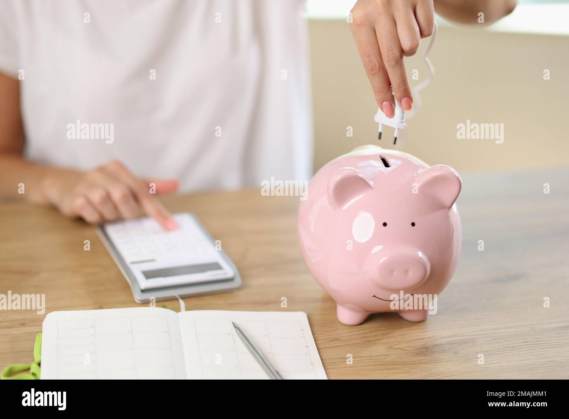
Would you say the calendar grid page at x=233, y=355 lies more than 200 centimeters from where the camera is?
No.
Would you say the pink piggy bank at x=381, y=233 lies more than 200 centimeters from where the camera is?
No.
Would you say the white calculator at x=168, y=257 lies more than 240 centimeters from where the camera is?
No.
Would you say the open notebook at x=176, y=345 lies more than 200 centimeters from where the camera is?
No.
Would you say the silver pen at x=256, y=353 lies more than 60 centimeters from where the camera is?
Yes.
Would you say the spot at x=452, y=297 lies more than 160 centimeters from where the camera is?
No.
